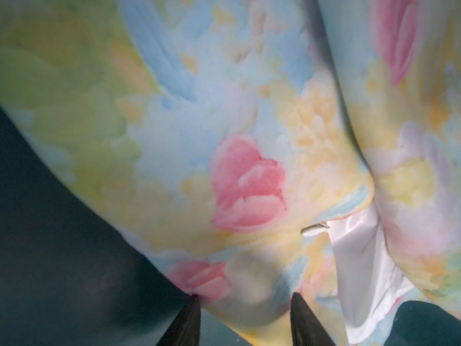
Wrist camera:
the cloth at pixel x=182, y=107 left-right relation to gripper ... left
